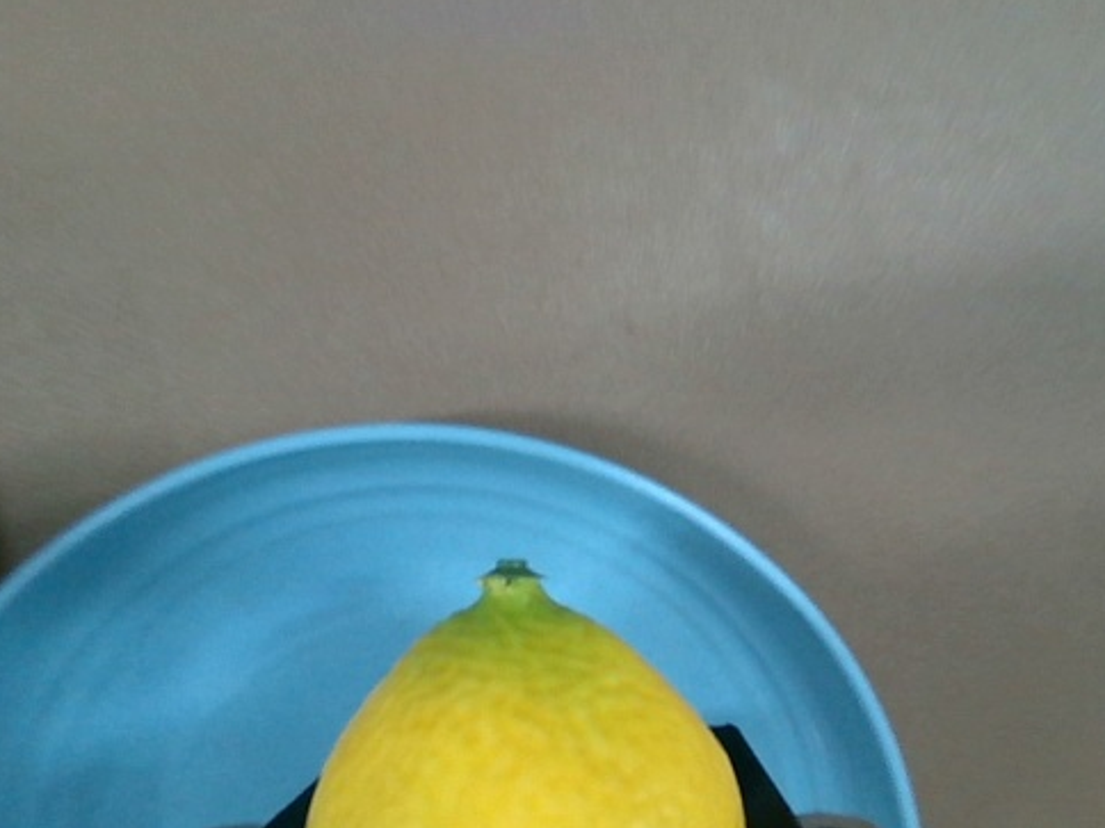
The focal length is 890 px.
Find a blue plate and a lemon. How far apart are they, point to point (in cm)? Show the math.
Blue plate: pixel (192, 603), depth ≈ 16.3 cm
Lemon: pixel (528, 781), depth ≈ 10.3 cm
Gap across the image ≈ 6.8 cm
Depth gap = 16.3 - 10.3 = 6.0 cm
Distance = √(gap across the image² + depth gap²) = √(6.8² + 6.0²) = 9.1 cm
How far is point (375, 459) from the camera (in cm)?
15.8
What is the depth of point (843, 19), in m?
0.180
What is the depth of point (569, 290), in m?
0.179
